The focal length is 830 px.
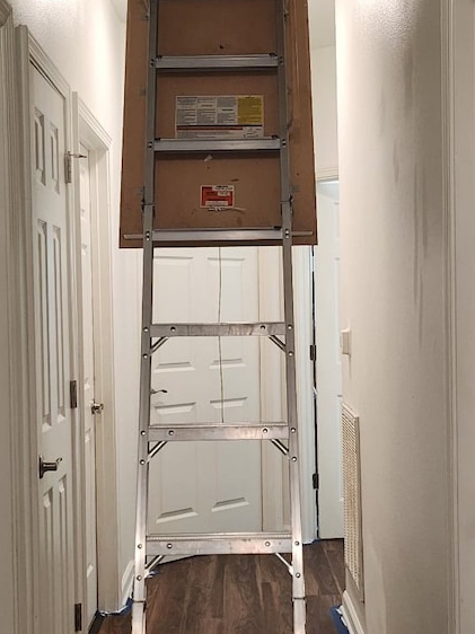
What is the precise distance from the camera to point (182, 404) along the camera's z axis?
4.56 meters

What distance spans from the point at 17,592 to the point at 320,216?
3.17m

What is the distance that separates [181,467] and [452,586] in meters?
3.00

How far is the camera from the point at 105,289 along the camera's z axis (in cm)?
363

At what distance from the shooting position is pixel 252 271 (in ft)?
15.5

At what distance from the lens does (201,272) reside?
4.59m

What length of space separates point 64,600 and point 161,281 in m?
2.13

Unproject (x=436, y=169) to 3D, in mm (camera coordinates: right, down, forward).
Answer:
(444, -329, 1838)

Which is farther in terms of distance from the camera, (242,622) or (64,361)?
(242,622)

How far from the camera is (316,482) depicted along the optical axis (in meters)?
4.74

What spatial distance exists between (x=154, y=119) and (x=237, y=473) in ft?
9.43

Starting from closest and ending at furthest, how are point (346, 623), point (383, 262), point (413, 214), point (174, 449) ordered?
point (413, 214)
point (383, 262)
point (346, 623)
point (174, 449)

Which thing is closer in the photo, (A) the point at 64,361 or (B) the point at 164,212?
(B) the point at 164,212

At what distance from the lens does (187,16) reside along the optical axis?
2.39 metres

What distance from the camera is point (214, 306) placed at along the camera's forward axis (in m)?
4.64

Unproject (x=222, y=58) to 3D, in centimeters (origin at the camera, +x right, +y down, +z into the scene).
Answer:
(-4, -71, 231)

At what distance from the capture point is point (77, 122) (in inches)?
116

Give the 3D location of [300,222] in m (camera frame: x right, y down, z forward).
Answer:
(0.18, -0.26, 2.30)

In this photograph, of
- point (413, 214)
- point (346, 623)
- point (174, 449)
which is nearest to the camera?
point (413, 214)

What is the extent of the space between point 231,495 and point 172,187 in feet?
9.21

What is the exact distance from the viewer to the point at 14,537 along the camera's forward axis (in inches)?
80.7

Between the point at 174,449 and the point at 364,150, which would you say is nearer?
the point at 364,150

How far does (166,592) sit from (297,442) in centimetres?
227
